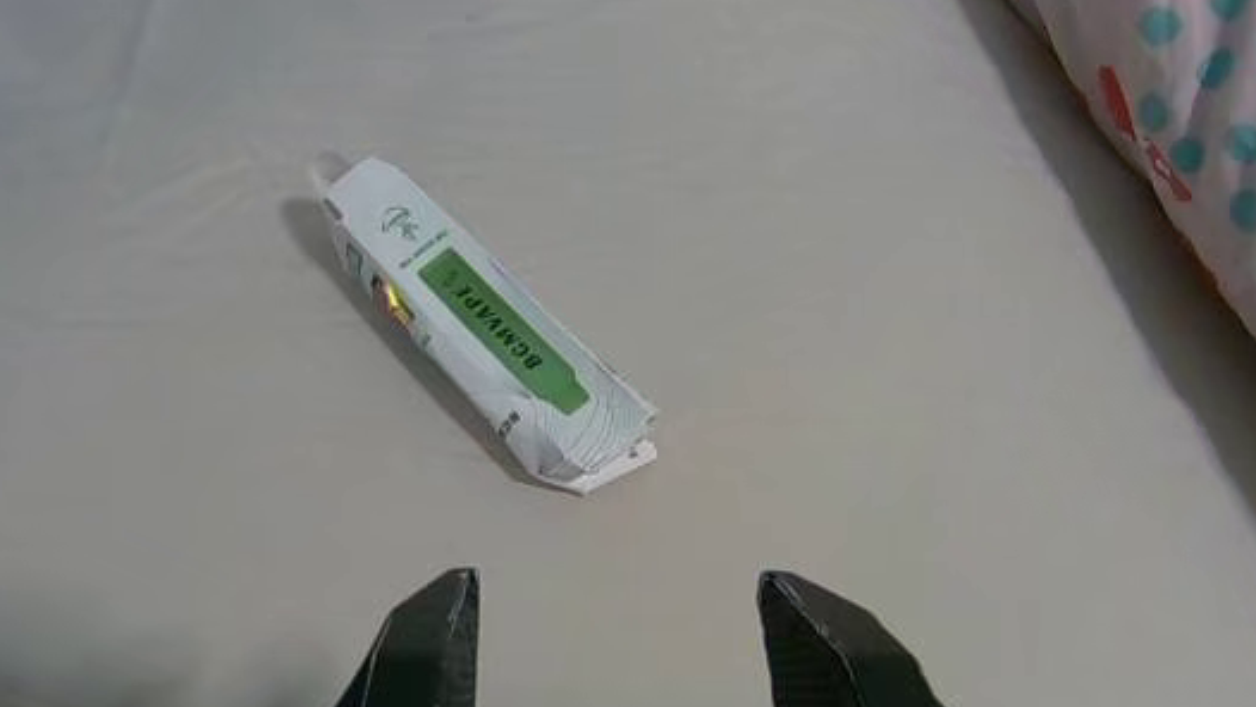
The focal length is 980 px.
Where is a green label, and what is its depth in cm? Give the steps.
Location: (490, 318)
Edge pixels: (432, 261), (578, 408)
Size in the image = sqrt((578 - 432)^2 + (408 - 261)^2) = 207 px
Real size ≈ 7.4 cm
Distance = focal length * real size / size in the image = 980 * 7.4 / 207 = 35.0 cm
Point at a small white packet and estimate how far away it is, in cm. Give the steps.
Location: (576, 426)
Edge pixels: (436, 361), (515, 277)
Size in the image = sqrt((515 - 436)^2 + (361 - 277)^2) = 115 px
Real size ≈ 4.0 cm
Distance = focal length * real size / size in the image = 980 * 4.0 / 115 = 34.1 cm
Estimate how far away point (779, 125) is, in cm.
42.1
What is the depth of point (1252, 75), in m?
0.350
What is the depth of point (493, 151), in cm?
40.3
